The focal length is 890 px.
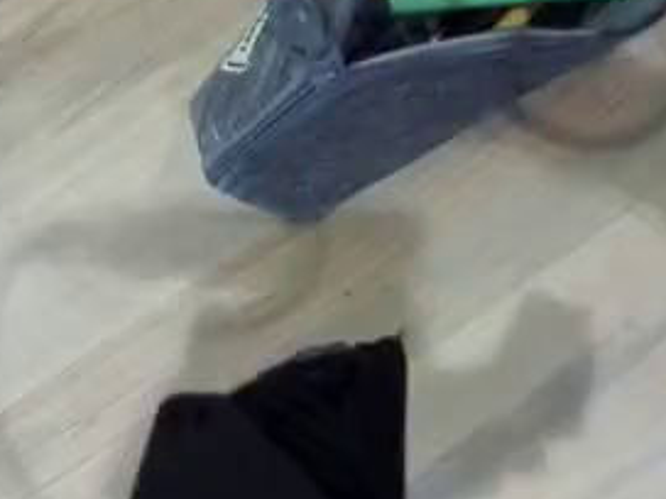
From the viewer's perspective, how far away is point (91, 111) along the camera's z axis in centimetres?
42.4

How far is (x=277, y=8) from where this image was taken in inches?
13.62

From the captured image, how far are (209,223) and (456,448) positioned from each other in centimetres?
16.1

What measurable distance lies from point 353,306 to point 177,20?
15.7 centimetres

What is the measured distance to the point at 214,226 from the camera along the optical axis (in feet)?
1.397

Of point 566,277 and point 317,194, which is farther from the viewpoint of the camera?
point 566,277

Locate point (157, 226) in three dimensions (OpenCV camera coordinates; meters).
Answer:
(-0.080, -0.010, 0.424)

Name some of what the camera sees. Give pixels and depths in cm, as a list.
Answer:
- bag [275,37]: 35.7 cm

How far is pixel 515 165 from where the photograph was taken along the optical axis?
17.32 inches

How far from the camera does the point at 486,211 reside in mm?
438

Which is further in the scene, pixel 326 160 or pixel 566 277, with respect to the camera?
pixel 566 277

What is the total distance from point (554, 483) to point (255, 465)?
13.53 inches

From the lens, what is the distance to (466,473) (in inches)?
16.96

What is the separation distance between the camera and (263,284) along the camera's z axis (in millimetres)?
427

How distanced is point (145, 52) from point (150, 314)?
121 millimetres

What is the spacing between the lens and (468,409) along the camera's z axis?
0.432m

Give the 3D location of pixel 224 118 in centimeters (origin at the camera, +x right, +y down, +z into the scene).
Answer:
(-4.4, -5.4, 37.7)

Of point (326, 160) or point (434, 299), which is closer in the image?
point (326, 160)
